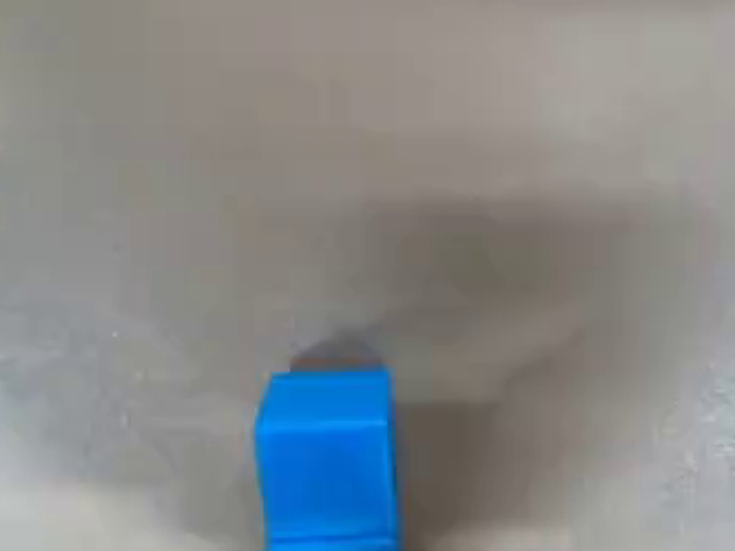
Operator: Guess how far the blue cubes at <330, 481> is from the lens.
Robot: 12 cm
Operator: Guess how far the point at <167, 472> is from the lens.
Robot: 15 cm
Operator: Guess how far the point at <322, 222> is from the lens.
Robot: 14 cm
